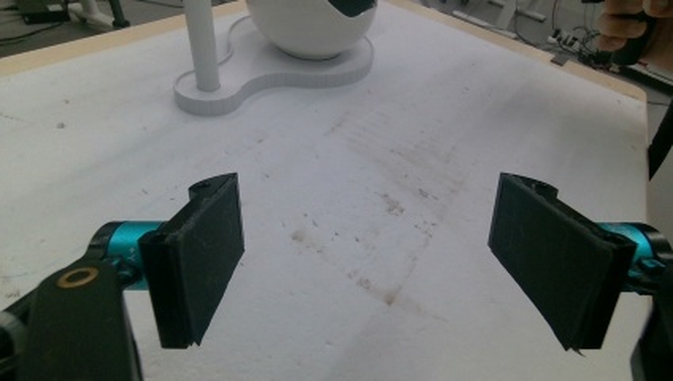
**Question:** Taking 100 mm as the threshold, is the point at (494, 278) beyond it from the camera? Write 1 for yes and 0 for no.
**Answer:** 1

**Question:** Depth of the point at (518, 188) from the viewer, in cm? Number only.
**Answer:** 9.7

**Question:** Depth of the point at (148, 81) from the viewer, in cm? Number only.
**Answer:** 31.9

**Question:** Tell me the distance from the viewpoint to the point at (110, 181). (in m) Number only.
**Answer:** 0.233

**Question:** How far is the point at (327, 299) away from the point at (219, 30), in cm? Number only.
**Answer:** 34.4

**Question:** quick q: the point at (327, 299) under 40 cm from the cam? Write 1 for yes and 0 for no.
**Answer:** 1

